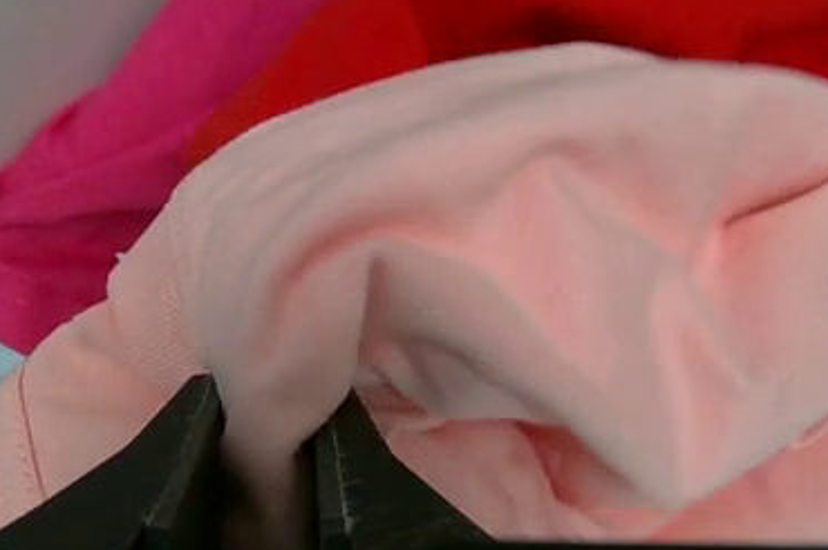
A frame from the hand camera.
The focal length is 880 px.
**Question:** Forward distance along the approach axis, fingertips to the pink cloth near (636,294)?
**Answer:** 1.3cm

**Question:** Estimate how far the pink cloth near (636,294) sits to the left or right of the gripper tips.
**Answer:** 6.1cm to the right

